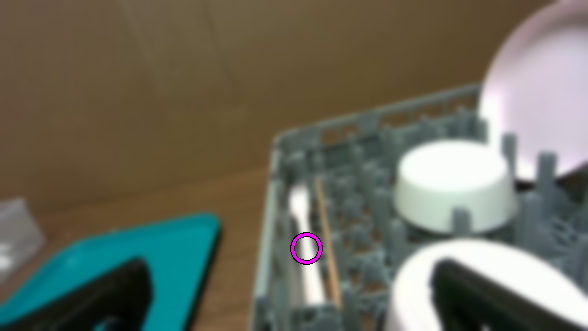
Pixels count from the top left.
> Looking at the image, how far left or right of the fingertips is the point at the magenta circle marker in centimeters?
right by 1.5 cm
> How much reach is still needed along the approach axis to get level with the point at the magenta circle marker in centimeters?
~19.0 cm
